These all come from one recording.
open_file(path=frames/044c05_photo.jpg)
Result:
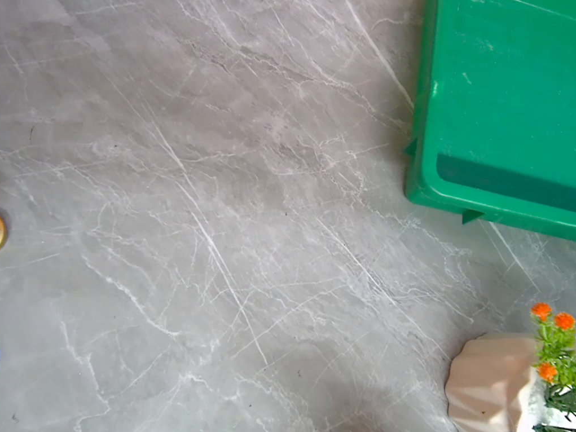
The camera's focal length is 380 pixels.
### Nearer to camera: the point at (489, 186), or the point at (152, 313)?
The point at (152, 313).

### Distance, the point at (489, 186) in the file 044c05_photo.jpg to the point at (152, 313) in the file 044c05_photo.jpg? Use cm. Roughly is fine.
About 29 cm.

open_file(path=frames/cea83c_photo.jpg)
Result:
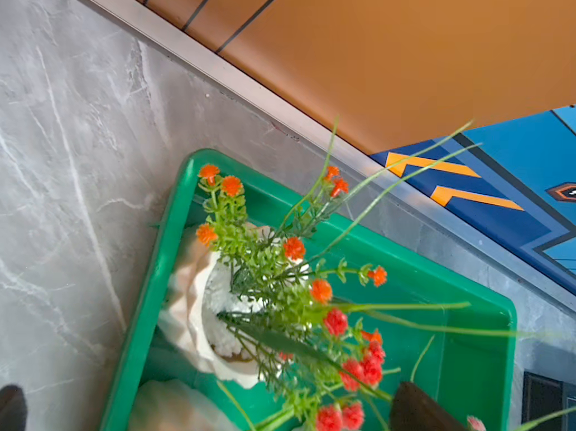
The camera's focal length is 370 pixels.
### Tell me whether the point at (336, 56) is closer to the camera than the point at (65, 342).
No.

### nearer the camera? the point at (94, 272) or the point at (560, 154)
The point at (94, 272).

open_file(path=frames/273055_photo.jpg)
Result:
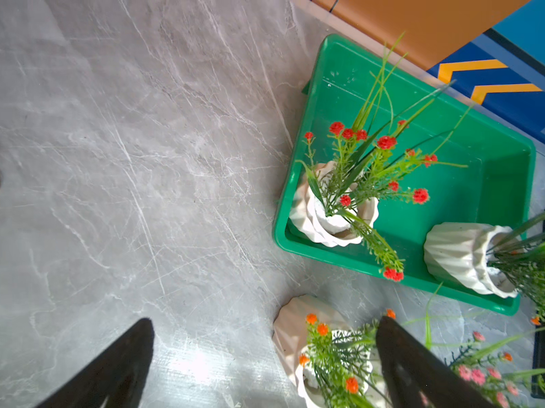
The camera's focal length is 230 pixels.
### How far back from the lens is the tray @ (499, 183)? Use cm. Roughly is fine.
About 39 cm.

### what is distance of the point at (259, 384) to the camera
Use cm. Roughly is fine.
About 29 cm.

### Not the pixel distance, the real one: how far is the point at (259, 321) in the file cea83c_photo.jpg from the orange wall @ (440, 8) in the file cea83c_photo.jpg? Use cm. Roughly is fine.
About 21 cm.

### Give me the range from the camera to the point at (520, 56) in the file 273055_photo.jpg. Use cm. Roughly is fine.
About 35 cm.

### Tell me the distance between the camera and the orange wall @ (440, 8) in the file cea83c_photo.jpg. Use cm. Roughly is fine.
About 25 cm.

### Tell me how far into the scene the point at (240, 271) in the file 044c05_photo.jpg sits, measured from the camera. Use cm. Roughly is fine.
About 29 cm.

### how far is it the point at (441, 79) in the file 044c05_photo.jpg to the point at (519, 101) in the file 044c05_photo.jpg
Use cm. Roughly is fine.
About 14 cm.

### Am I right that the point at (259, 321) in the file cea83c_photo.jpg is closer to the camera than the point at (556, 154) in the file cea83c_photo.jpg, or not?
Yes.

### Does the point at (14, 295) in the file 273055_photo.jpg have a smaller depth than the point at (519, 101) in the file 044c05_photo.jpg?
Yes.

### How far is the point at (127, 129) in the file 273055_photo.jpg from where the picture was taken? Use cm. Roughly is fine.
About 26 cm.

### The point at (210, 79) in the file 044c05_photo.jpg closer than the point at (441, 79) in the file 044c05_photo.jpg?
No.

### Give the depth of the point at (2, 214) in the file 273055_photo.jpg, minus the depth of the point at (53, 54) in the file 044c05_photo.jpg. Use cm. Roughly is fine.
-8 cm.

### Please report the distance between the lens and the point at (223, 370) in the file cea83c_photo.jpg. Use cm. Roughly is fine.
About 21 cm.

